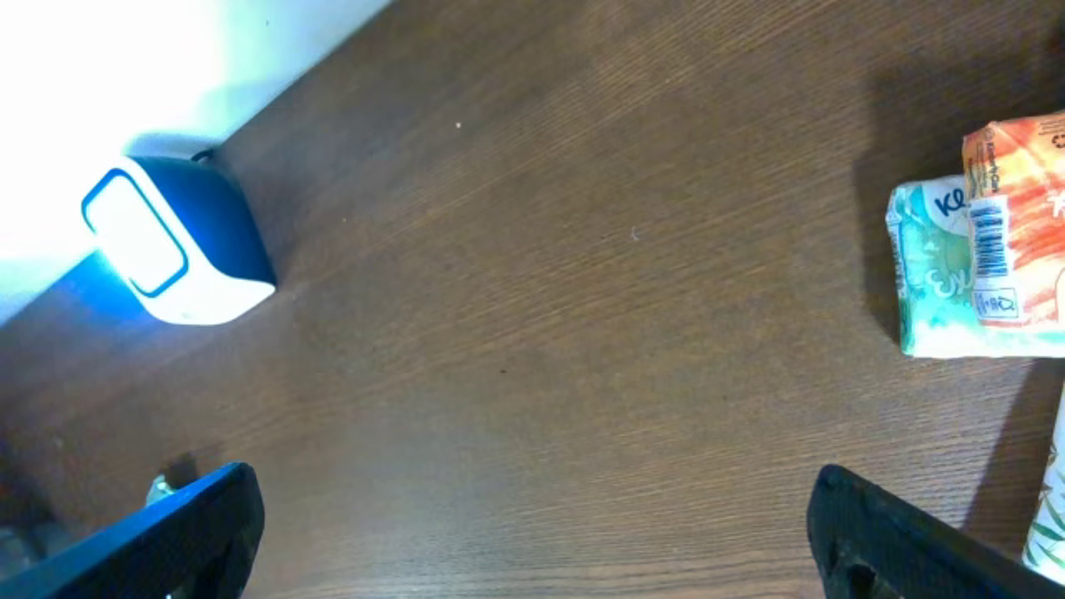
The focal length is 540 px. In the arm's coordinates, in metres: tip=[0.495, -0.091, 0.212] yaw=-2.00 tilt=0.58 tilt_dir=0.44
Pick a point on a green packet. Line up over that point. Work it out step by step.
Green packet: at (944, 333)
Going straight down, the gripper lands at: (711, 339)
Error right in the image ~ 0.096 m
Error up in the image ~ 0.012 m
Image right, in the arm's axes = (cos(yaw), sin(yaw)) = (cos(-2.00), sin(-2.00)) = (-0.416, -0.909)
Image up, in the arm's axes = (-sin(yaw), cos(yaw)) = (0.909, -0.416)
Move = error right * image right + error up * image up = 0.096 * (-0.416, -0.909) + 0.012 * (0.909, -0.416) = (-0.029, -0.092) m
Target = tip + move = (0.495, -0.091) + (-0.029, -0.092) = (0.466, -0.183) m
Length of the move = sqrt((-0.029)**2 + (-0.092)**2) = 0.096 m
Lined up before the move (within 0.02 m)? 0.096 >= 0.02, so no
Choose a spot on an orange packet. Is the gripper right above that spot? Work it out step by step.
Orange packet: at (1015, 150)
Going straight down, the gripper lands at: (711, 339)
Error right in the image ~ 0.107 m
Error up in the image ~ 0.080 m
Image right, in the arm's axes = (cos(yaw), sin(yaw)) = (cos(-2.00), sin(-2.00)) = (-0.416, -0.909)
Image up, in the arm's axes = (-sin(yaw), cos(yaw)) = (0.909, -0.416)
Move = error right * image right + error up * image up = 0.107 * (-0.416, -0.909) + 0.080 * (0.909, -0.416) = (0.028, -0.131) m
Target = tip + move = (0.495, -0.091) + (0.028, -0.131) = (0.523, -0.222) m
Length of the move = sqrt(0.028**2 + (-0.131)**2) = 0.134 m
Lined up (within 0.02 m)? 0.134 >= 0.02, so no
